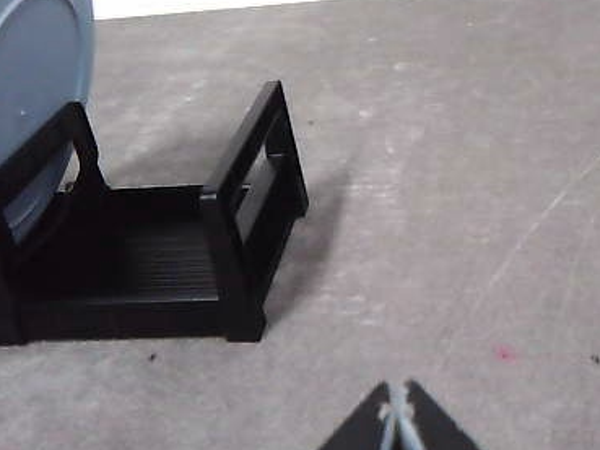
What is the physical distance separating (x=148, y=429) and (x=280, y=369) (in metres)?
0.058

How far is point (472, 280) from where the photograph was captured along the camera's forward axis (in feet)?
1.126

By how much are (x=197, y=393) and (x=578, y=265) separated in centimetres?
18.4

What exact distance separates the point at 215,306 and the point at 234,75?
0.328 metres

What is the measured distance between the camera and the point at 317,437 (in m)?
0.283

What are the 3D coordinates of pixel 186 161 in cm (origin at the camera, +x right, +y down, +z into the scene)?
(-7.5, -4.2, 51.0)

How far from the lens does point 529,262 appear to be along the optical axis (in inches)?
13.62

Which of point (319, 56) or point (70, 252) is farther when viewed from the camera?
point (319, 56)

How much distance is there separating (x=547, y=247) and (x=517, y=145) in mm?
110

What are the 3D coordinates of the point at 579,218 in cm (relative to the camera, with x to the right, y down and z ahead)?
(14.5, -0.4, 36.7)

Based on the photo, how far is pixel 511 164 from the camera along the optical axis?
0.425 meters

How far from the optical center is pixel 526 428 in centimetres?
26.4

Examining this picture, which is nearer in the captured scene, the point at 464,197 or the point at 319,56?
the point at 464,197

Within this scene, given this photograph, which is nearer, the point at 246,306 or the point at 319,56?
the point at 246,306

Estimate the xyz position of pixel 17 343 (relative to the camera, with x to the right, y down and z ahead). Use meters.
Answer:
(-0.133, 0.057, 0.370)

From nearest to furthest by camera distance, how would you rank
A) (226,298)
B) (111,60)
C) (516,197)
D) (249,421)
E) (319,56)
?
(249,421)
(226,298)
(516,197)
(319,56)
(111,60)

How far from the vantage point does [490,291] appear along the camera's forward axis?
1.094 ft

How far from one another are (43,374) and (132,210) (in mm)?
123

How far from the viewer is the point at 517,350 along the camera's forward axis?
29.8 centimetres

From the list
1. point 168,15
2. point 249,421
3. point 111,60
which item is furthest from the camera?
point 168,15

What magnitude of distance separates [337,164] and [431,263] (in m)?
0.127

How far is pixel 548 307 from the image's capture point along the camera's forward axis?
316mm

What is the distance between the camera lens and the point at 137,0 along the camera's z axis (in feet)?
2.678
